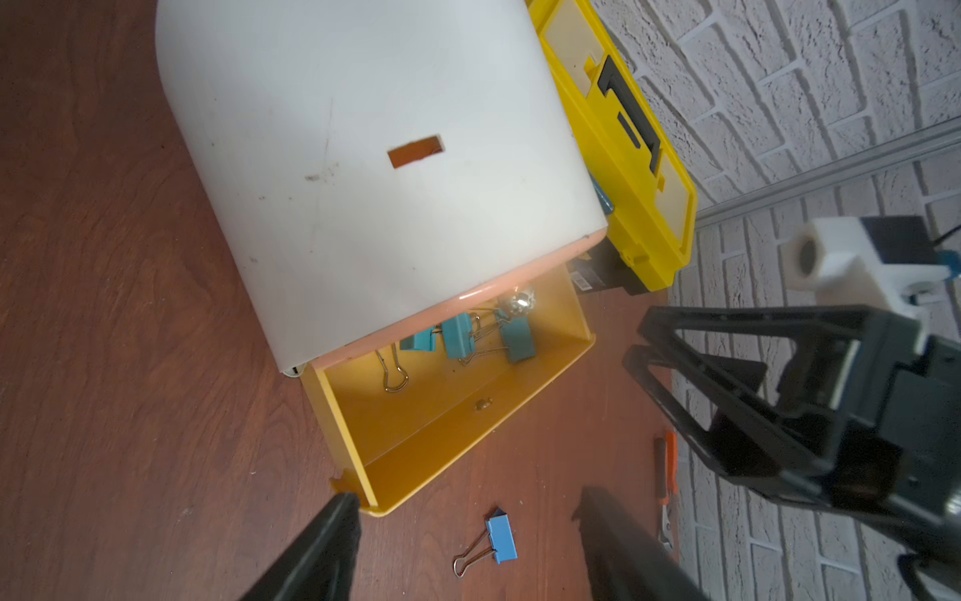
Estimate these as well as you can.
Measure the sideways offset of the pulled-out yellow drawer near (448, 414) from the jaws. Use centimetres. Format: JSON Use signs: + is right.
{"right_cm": -2.0}
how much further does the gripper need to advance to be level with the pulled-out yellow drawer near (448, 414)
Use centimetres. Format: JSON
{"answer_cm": 14.4}
